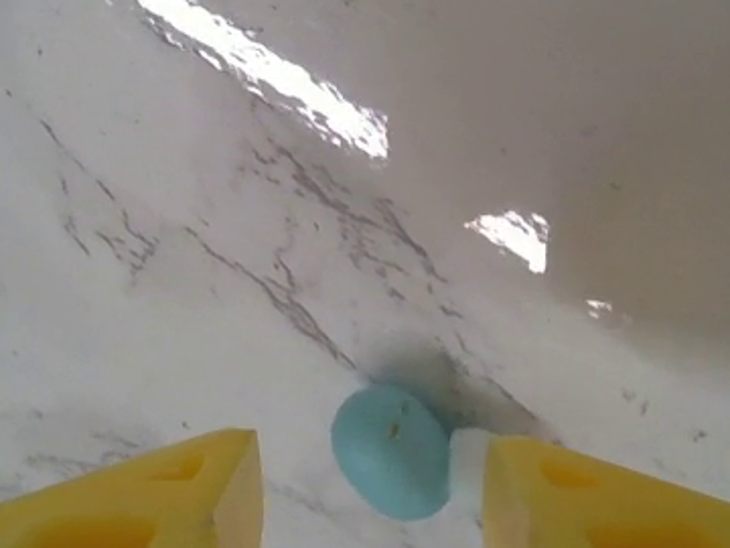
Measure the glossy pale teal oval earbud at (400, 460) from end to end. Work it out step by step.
Actual span: about 2.0 cm
Edges: (350, 397), (439, 508)
Span in pixels = sqrt((439 - 350)^2 + (508 - 397)^2) = 142 px
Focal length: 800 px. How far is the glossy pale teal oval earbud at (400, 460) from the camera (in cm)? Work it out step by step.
Depth = focal length * actual span / span in pixels = 800 * 2.0 / 142 = 11.3 cm
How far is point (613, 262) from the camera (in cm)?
10.2
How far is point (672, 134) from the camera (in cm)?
9.2
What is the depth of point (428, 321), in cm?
11.6
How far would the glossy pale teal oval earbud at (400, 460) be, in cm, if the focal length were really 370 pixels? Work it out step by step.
Depth = focal length * actual span / span in pixels = 370 * 2.0 / 142 = 5.2 cm
